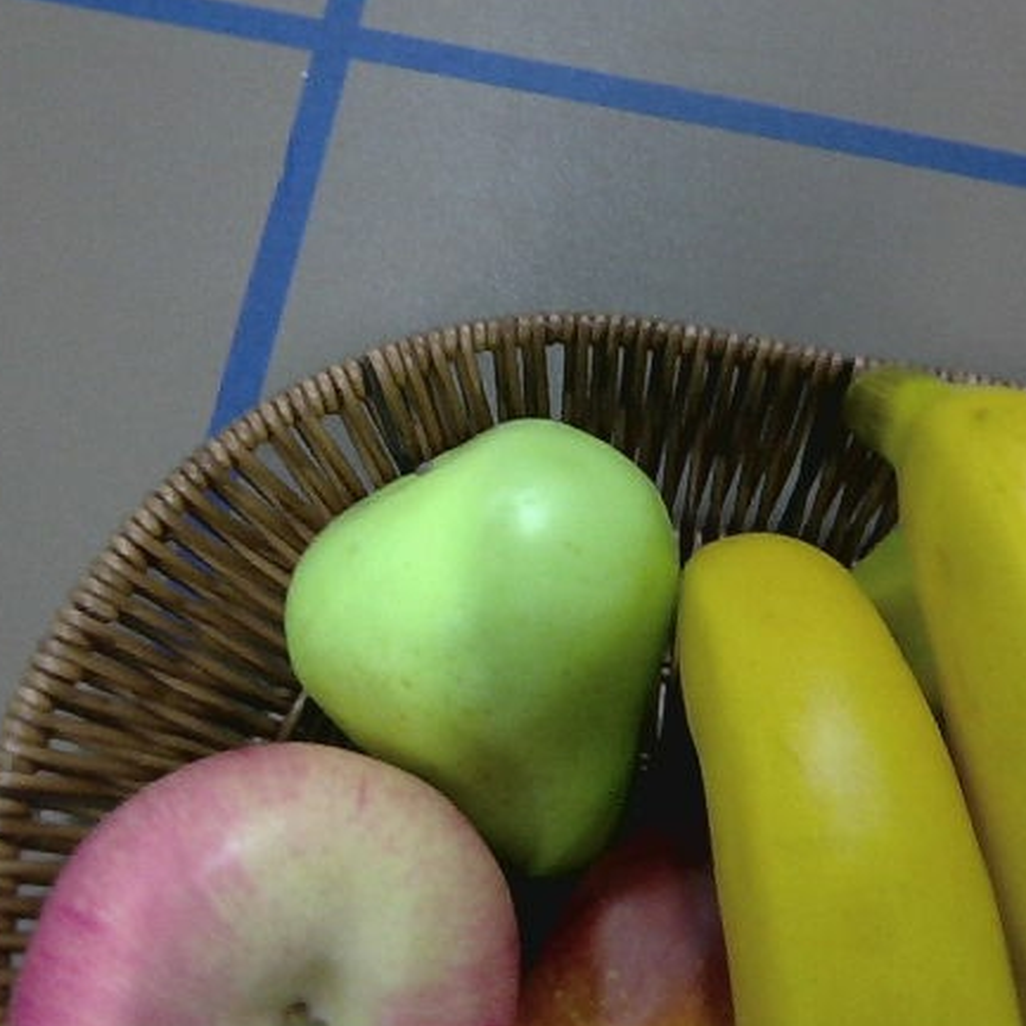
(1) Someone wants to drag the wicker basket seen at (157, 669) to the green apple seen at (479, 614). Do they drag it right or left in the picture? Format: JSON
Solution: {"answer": "right"}
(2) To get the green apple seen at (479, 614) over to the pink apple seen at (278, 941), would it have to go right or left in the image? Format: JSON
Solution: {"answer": "left"}
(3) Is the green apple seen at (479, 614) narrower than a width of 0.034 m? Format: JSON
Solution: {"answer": false}
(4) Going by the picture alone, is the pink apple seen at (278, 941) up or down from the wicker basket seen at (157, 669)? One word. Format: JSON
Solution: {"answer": "down"}
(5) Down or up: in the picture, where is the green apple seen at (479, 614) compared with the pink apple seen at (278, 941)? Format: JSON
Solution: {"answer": "up"}
